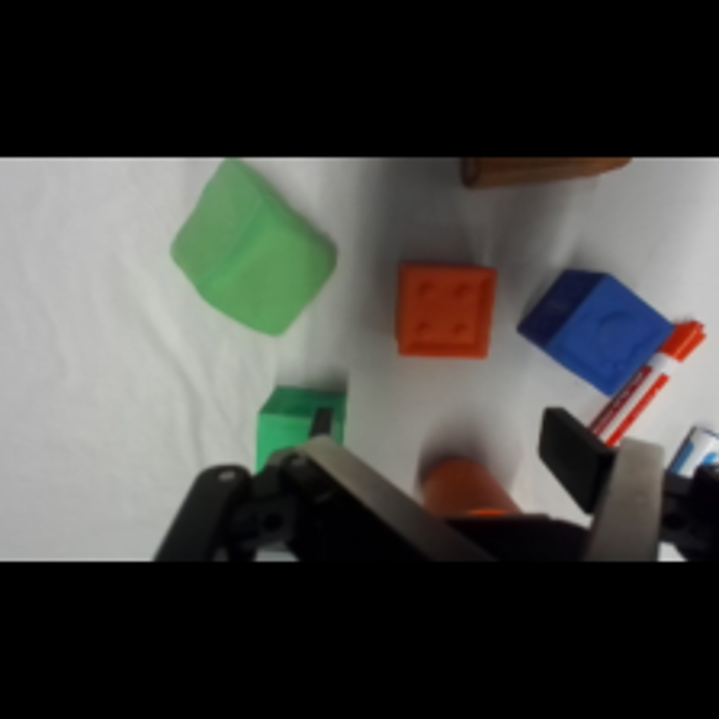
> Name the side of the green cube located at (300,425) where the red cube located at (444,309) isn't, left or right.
left
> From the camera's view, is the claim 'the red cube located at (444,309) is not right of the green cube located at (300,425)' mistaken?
yes
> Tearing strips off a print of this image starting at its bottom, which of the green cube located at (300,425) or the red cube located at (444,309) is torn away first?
the green cube
